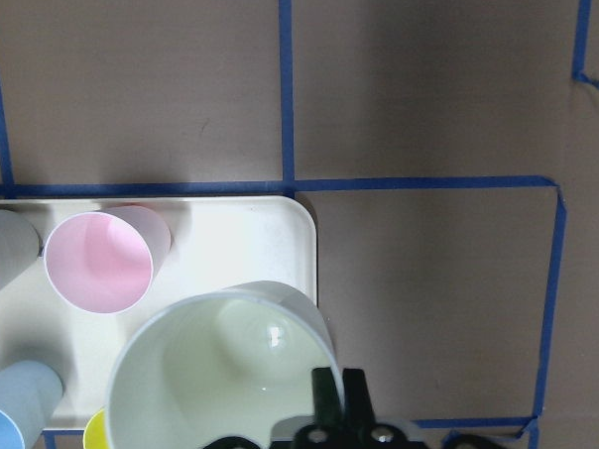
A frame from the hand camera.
Camera-to-spot at pixel [346, 12] range?
Options: 82 mm | 787 mm | 371 mm | 175 mm
371 mm
Roughly how much farther back than the spot at pixel [307, 312] is the spot at pixel [263, 226]?
Options: 155 mm | 230 mm
230 mm
What distance separates the spot at pixel [92, 90] from the camera?
Options: 712 mm | 210 mm | 387 mm
387 mm
I'd like to know the distance between the spot at pixel [299, 295] and the spot at pixel [263, 226].
Options: 209 mm | 107 mm | 55 mm
209 mm
farther from camera: the spot at pixel [358, 409] than the spot at pixel [299, 295]?
Options: No | Yes
No
I want to know how far the spot at pixel [358, 409] is from the spot at pixel [92, 90].
Options: 709 mm | 359 mm | 182 mm
359 mm
